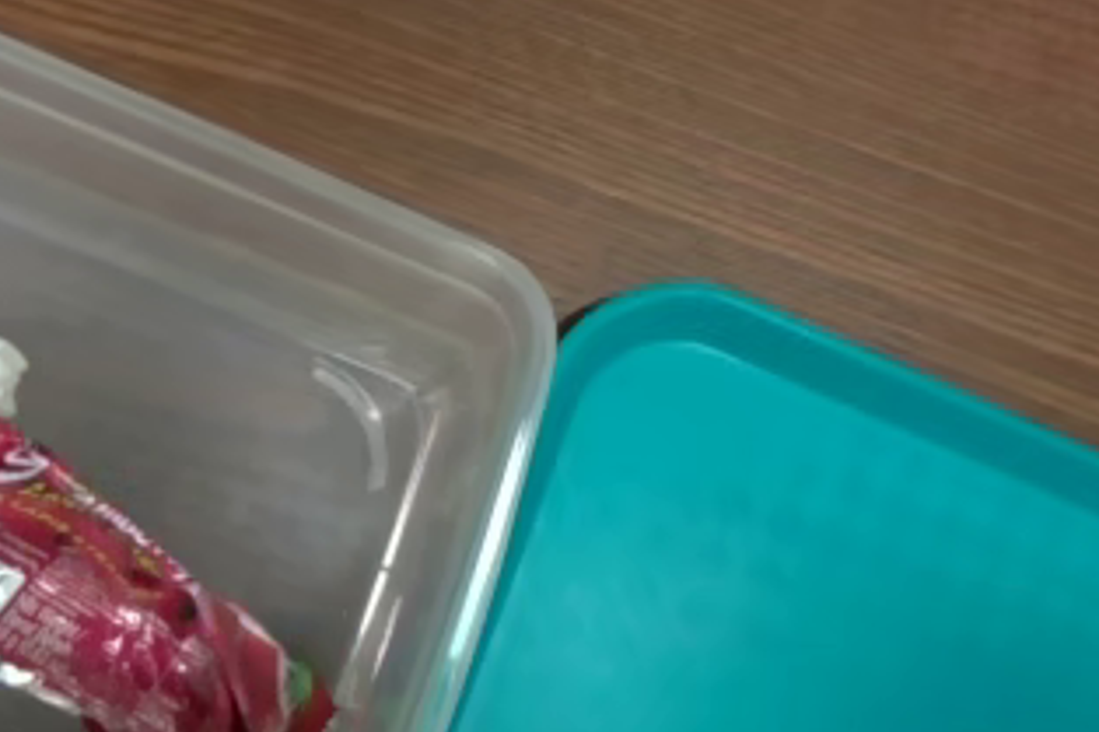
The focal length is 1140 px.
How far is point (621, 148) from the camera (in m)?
0.350
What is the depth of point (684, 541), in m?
0.346
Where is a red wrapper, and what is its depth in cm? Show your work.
Location: (26, 558)
Opposite edges: (56, 702), (158, 548)
Span in the image = √((158 - 56)² + (702 - 548)²) = 185 px
Actual span ≈ 4.2 cm
Depth = focal length · actual span / span in the image = 1140 · 4.2 / 185 = 25.9 cm
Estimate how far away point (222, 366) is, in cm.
32.5
